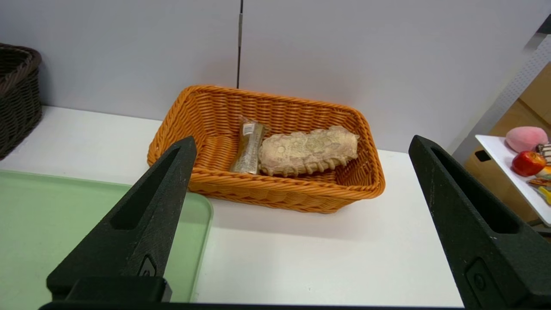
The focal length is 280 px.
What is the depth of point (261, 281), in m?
0.329
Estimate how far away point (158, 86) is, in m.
0.466
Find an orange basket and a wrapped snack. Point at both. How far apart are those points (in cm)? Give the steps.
Orange basket: pixel (362, 189), depth ≈ 33.5 cm
Wrapped snack: pixel (248, 146), depth ≈ 41.4 cm
Gap in the image plane ≈ 15.4 cm
Depth gap = 41.4 - 33.5 = 7.9 cm
Distance = sqrt(gap in the image plane^2 + depth gap^2) = sqrt(15.4^2 + 7.9^2) = 17.3 cm
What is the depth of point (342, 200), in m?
0.351
